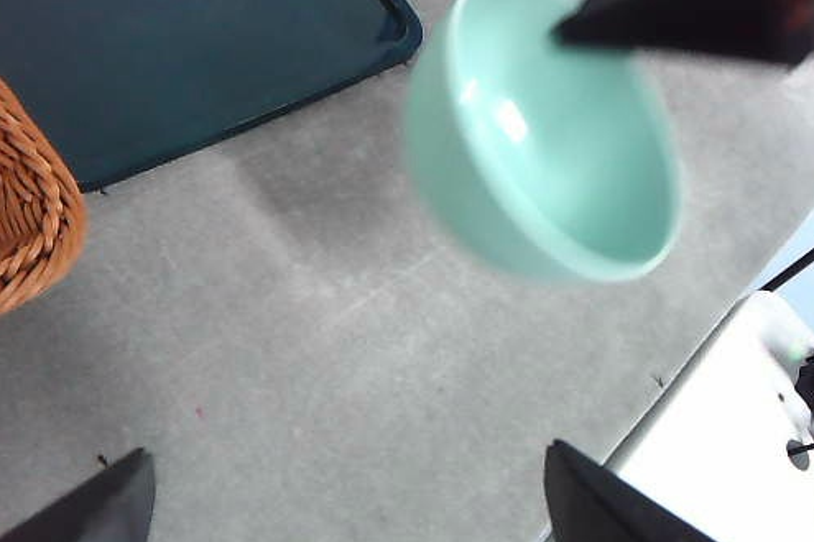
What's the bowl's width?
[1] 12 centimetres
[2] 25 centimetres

[1] 12 centimetres

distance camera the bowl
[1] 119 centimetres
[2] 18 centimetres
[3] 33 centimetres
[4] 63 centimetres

[3] 33 centimetres

